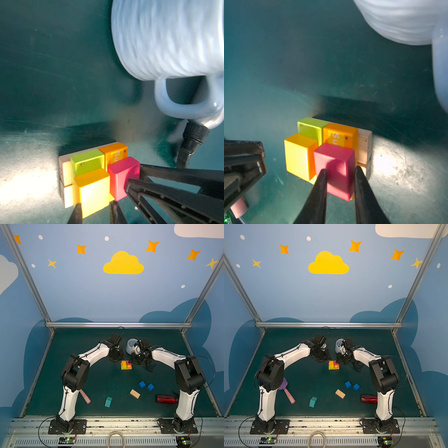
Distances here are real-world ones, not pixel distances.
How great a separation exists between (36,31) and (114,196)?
0.482ft

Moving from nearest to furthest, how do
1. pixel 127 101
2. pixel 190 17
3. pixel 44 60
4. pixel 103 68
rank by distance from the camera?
pixel 190 17
pixel 44 60
pixel 103 68
pixel 127 101

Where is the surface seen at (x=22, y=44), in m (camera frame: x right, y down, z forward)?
(-0.067, -0.046, 0.102)

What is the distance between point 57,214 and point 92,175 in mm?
74

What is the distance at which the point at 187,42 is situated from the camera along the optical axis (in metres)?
0.10

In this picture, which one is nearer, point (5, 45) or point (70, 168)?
point (5, 45)

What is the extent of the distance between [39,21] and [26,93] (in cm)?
5.1

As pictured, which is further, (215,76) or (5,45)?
(215,76)

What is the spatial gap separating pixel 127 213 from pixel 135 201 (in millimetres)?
117

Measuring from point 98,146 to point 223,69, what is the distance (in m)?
0.12

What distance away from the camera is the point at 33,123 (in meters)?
0.12

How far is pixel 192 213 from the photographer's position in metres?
0.11

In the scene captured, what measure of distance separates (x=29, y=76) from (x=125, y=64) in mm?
86

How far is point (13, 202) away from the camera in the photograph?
11.3 cm

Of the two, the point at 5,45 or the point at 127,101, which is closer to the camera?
the point at 5,45

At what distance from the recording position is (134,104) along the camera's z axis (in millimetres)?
179

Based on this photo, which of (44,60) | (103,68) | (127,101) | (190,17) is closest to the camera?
(190,17)

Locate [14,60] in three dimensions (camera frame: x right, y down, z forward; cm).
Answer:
(-7.2, -3.5, 10.1)

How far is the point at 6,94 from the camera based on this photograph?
0.329ft

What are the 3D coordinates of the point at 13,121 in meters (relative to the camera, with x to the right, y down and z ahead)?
(-0.080, 0.007, 0.105)

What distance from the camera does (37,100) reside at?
0.11m

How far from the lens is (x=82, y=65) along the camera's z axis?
0.435ft

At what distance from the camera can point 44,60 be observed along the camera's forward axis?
11.3 centimetres
